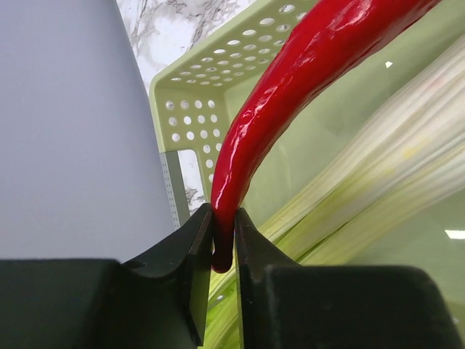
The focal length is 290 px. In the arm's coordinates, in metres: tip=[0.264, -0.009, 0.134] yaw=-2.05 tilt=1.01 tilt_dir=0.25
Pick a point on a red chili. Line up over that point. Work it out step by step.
Red chili: pixel (341, 32)
Where the gripper would land: (291, 193)
Gap right in the image ≈ 0.065 m
Gap up in the image ≈ 0.072 m
Image right, in the arm's axes = (cos(yaw), sin(yaw)) = (cos(-2.05), sin(-2.05)) = (-0.461, -0.887)
Image up, in the arm's axes = (-sin(yaw), cos(yaw)) = (0.887, -0.461)
Move = gap right × image right + gap up × image up = 0.065 × (-0.461, -0.887) + 0.072 × (0.887, -0.461) = (0.034, -0.091) m
New position = tip + move = (0.264, -0.009) + (0.034, -0.091) = (0.298, -0.100) m
Distance to move = √(0.034² + (-0.091)²) = 0.097 m
Lined up already (within 0.02 m)? 0.097 ≥ 0.02, so no
